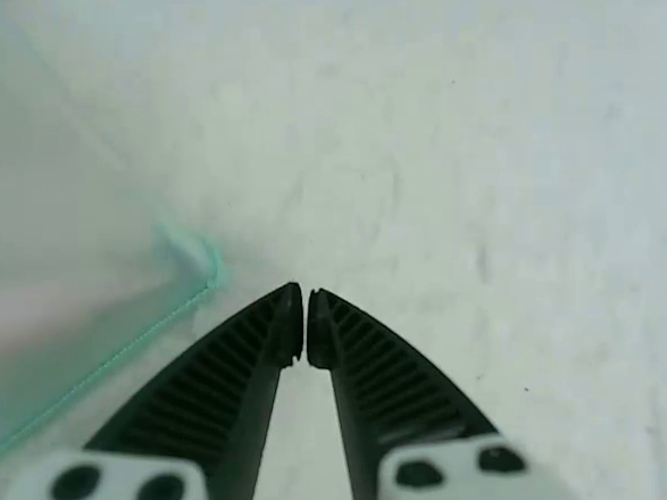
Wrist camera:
Relative to the camera, pixel column 663, row 338 sits at a depth of 19.1 centimetres.
The segment joining pixel column 577, row 77 and pixel column 330, row 77 has a length of 11.4 centimetres.
From the camera's viewpoint, the farther of pixel column 586, row 375 and pixel column 448, row 401 is pixel column 586, row 375.
The z-distance from the camera to pixel column 515, row 265 is 20.2 centimetres.
The camera sees pixel column 206, row 157 at a depth of 22.2 centimetres.
The depth at pixel column 577, row 77 is 23.4 centimetres.
